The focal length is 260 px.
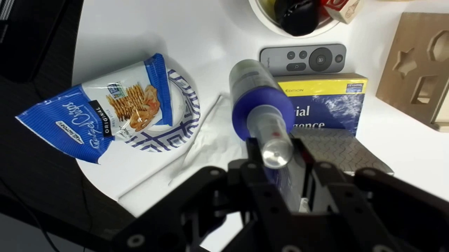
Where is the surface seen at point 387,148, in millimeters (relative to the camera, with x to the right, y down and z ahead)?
(318, 43, 507)

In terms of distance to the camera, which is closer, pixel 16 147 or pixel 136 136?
pixel 136 136

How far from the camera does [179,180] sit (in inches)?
18.86

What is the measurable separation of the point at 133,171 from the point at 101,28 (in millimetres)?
261

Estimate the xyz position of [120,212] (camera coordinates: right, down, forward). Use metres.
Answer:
(-0.656, 0.528, 1.586)

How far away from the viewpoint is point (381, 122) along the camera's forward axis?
480 mm

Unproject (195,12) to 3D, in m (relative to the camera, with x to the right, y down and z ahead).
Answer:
(-0.045, -0.169, 0.379)

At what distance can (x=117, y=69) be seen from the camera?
16.26 inches

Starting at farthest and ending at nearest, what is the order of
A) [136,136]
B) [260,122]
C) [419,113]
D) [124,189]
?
[124,189], [136,136], [419,113], [260,122]

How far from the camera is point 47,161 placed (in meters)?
1.40

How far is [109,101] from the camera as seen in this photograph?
35.5 cm

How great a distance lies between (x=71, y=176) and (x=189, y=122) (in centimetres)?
133.5

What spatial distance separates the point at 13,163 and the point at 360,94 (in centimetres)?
171.3

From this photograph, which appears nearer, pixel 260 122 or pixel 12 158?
pixel 260 122

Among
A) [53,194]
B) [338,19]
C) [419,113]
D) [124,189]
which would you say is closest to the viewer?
[338,19]

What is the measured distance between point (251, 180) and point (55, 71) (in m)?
1.38

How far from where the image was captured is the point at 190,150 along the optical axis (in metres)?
0.47

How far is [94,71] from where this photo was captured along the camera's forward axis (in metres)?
0.41

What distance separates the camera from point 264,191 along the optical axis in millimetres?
99

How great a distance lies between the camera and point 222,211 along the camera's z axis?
12.1 cm

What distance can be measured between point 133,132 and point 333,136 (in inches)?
12.19

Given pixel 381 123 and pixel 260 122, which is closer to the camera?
pixel 260 122

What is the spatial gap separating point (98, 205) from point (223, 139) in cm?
140.9
